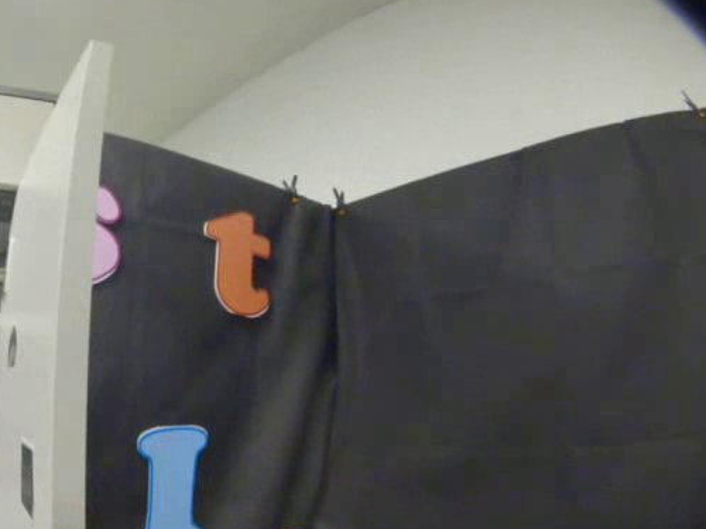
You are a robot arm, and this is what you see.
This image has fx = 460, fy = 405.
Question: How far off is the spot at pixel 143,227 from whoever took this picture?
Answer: 83.2 cm

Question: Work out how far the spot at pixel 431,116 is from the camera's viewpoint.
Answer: 125.1 cm

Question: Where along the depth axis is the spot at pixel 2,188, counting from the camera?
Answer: 35.7 cm

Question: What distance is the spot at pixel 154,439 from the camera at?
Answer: 71.4 cm

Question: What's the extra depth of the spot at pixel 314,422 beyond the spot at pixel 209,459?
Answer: 19.5 cm

